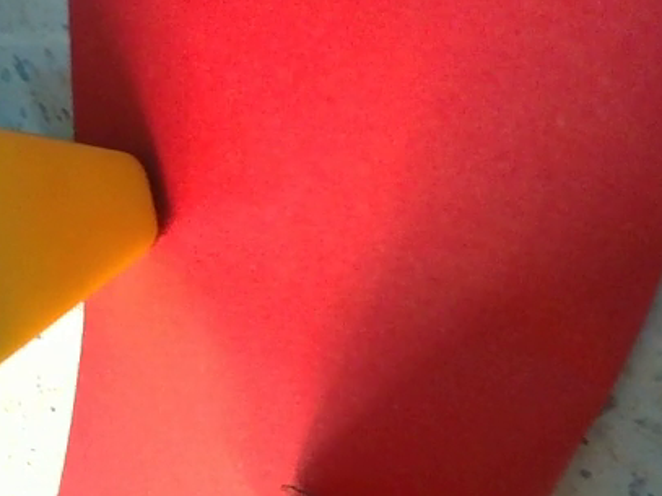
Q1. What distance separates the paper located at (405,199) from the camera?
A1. About 7.7 centimeters.

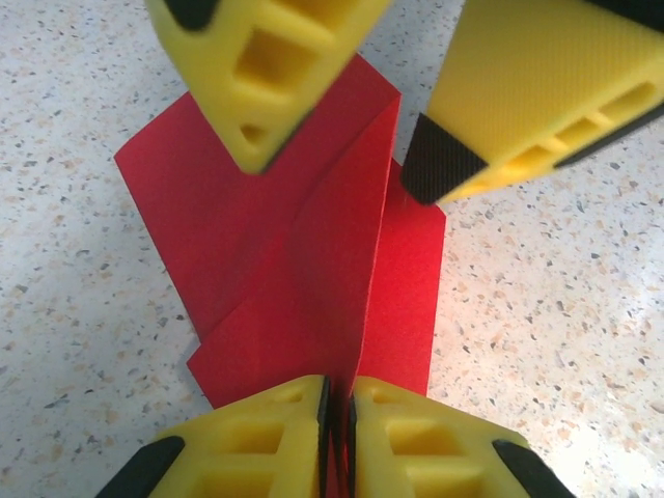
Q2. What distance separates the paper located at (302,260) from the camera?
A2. About 13.2 centimeters.

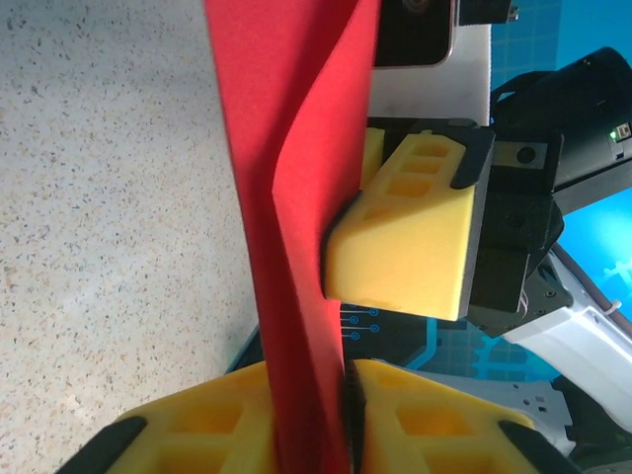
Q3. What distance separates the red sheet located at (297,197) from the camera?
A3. About 6.7 centimeters.

